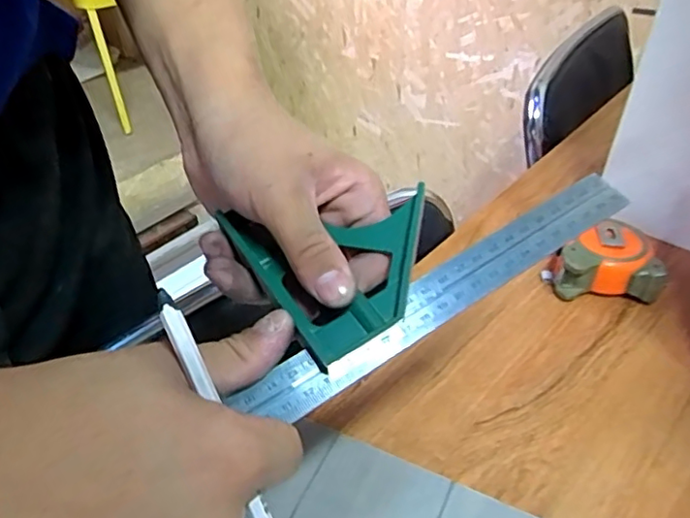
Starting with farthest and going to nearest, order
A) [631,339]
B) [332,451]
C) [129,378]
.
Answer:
[631,339] → [332,451] → [129,378]

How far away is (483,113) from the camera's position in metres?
1.414

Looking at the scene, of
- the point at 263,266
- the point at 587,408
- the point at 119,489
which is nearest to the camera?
the point at 119,489

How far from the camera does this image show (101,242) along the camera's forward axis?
452 millimetres

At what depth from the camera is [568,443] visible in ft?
1.398

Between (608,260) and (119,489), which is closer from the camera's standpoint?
(119,489)

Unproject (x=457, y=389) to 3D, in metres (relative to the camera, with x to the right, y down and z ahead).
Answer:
(0.089, 0.103, 0.462)

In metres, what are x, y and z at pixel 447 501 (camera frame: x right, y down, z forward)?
(0.065, 0.154, 0.373)

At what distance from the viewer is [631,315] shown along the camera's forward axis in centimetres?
51.8

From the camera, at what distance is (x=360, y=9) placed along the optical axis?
1.491 metres

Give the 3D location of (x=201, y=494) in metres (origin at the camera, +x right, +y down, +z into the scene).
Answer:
(-0.044, 0.072, 0.182)

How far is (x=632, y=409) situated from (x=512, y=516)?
0.147m

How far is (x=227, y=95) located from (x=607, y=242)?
15.56 inches

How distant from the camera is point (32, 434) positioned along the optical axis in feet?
0.575

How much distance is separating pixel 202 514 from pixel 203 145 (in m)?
0.169

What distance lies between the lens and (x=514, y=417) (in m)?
0.441

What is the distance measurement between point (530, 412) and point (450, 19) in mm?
1119

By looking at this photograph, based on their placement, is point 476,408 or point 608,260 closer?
point 476,408

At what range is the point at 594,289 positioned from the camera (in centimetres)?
52.8

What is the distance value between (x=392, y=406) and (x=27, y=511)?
31.8 cm

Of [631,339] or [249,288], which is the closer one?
[249,288]

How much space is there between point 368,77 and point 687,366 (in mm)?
1268

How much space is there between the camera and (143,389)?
19.5 centimetres
